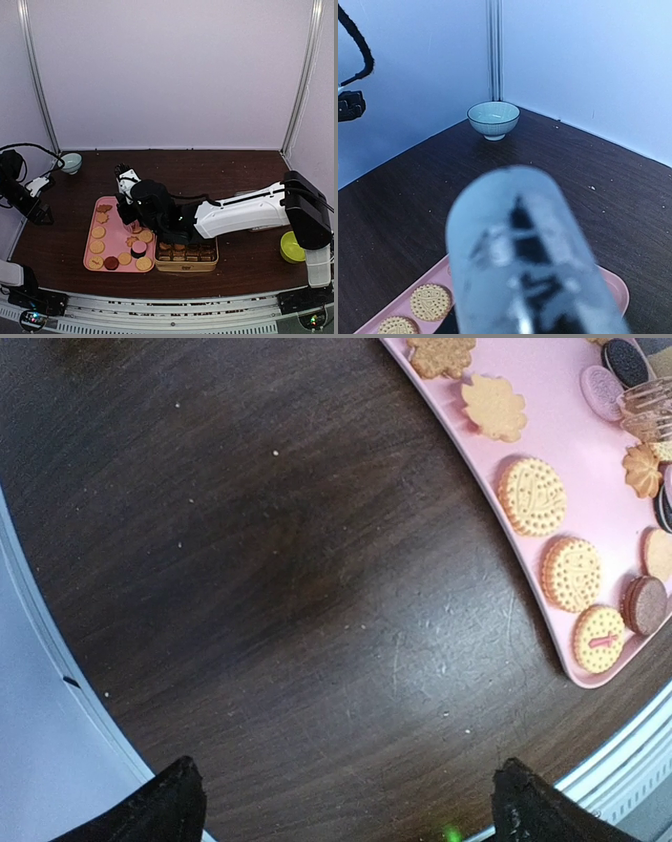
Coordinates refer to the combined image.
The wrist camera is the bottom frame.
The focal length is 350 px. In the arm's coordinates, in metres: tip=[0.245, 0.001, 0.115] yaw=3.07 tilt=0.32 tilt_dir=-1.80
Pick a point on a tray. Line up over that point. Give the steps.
Tray: at (556, 431)
Going straight down, the gripper lands at: (339, 672)
Gap right in the picture ≈ 0.142 m
Gap up in the picture ≈ 0.153 m
Picture right, in the arm's axes = (cos(yaw), sin(yaw)) = (cos(3.07), sin(3.07)) = (-0.997, 0.072)
Picture up, in the arm's axes = (-sin(yaw), cos(yaw)) = (-0.072, -0.997)
Move = gap right × picture right + gap up × picture up = 0.142 × (-0.997, 0.072) + 0.153 × (-0.072, -0.997) = (-0.153, -0.142) m
New position = tip + move = (0.245, 0.001) + (-0.153, -0.142) = (0.092, -0.141) m
Length of the move = √((-0.153)² + (-0.142)²) = 0.209 m
Lined up to begin with (within 0.02 m)? 0.209 ≥ 0.02, so no
